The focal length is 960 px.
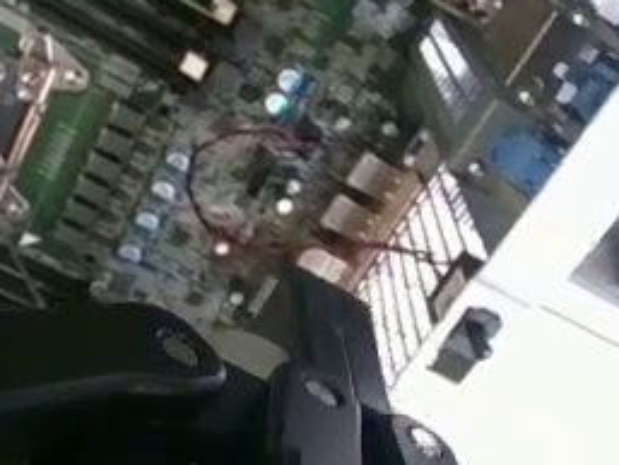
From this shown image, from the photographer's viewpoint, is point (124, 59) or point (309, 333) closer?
point (309, 333)

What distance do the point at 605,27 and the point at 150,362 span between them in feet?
0.508

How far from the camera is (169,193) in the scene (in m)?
0.346

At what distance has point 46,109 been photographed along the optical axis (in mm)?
340

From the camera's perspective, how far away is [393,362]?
23.2cm

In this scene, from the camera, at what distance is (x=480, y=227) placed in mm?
257

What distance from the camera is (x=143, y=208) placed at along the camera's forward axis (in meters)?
0.355

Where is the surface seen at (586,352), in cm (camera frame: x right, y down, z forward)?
(12.0, 5.3, 41.4)

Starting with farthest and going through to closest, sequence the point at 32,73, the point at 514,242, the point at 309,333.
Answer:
the point at 32,73 → the point at 514,242 → the point at 309,333

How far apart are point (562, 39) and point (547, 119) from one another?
0.018 meters

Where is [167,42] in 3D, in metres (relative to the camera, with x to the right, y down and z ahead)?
(-0.048, -0.063, 0.327)

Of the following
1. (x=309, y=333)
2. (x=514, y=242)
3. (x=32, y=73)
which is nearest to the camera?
(x=309, y=333)

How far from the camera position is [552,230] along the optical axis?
7.92 inches

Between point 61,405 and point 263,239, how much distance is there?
26.8cm

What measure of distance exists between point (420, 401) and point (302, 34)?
0.158 meters

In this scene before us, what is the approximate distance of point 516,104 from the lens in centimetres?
23.2

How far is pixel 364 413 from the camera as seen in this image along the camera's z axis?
125mm

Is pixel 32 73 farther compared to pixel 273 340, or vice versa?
pixel 32 73

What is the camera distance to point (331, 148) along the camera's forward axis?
13.65 inches

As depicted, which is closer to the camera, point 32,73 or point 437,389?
point 437,389

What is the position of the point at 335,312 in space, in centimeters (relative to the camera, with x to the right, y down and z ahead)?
(0.4, 1.2, 14.8)

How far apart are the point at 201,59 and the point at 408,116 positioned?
0.074m

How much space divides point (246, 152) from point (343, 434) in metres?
0.246
